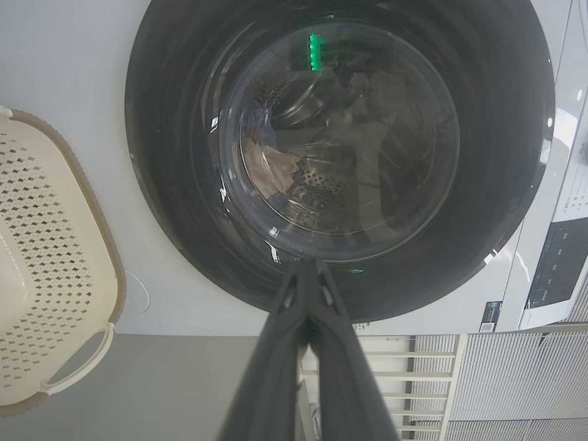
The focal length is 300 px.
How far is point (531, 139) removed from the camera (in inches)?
11.93

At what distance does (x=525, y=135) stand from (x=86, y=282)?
609mm

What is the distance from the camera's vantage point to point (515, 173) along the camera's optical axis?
320 millimetres

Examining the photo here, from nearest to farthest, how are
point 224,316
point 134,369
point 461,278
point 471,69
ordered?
point 471,69, point 461,278, point 224,316, point 134,369

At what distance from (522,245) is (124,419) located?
2.652 ft

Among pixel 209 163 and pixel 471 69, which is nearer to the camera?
pixel 471 69

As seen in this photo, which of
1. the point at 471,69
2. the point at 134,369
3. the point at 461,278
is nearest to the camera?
the point at 471,69

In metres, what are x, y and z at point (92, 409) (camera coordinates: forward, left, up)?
(0.542, 0.369, -0.347)

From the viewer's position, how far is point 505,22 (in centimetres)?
26.7

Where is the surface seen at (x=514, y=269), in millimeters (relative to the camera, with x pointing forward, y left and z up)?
(409, -327, -73)

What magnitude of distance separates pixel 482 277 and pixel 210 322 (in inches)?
17.75

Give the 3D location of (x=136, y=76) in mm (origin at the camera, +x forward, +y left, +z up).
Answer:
(337, 168, 156)

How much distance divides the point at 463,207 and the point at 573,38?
216 millimetres

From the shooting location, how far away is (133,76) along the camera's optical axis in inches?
13.29

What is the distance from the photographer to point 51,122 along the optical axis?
1.334 feet

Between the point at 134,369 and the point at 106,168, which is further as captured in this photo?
the point at 134,369

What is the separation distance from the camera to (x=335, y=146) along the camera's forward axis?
1.320 feet

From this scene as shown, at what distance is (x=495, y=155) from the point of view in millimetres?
324

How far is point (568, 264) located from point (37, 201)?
2.514 feet

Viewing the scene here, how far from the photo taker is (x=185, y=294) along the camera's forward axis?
50.6cm

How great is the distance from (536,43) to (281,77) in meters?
0.266

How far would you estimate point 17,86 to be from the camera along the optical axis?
1.293 ft
